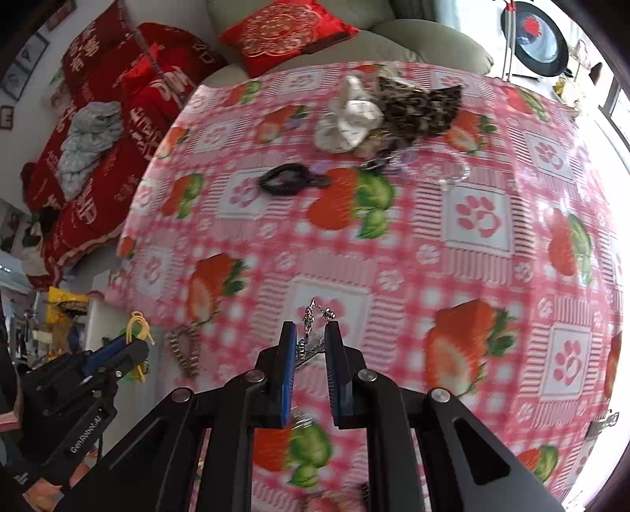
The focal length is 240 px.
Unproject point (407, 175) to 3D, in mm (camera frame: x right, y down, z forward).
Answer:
(99, -94, 216)

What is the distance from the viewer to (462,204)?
18.9cm

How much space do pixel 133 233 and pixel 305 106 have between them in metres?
0.359

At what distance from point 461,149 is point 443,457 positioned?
27.7cm

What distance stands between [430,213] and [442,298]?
79 millimetres

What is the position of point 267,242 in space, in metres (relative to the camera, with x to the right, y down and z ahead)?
(-0.042, -0.027, 0.243)

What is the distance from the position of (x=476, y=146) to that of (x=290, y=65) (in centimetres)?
64.3

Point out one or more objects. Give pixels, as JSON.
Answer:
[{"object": "silver chain", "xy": [310, 319]}]

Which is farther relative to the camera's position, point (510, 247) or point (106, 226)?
point (106, 226)

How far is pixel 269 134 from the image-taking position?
0.975 feet

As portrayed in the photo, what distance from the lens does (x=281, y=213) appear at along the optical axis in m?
0.248

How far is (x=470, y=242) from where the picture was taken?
0.585 feet

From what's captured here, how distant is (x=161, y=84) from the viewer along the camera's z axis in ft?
1.914

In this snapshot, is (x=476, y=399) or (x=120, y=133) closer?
(x=476, y=399)

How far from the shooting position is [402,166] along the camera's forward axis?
217 millimetres

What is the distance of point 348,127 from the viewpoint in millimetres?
220

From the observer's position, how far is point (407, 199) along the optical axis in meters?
0.209

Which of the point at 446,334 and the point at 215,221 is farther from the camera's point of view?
the point at 215,221
